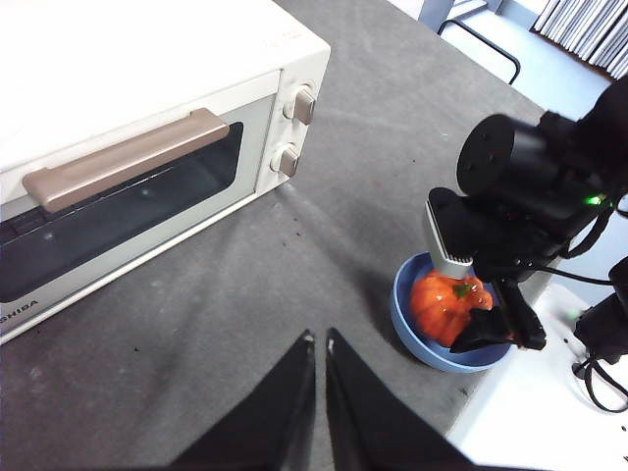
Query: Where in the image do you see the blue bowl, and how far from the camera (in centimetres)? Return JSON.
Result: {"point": [417, 335], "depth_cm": 47.5}
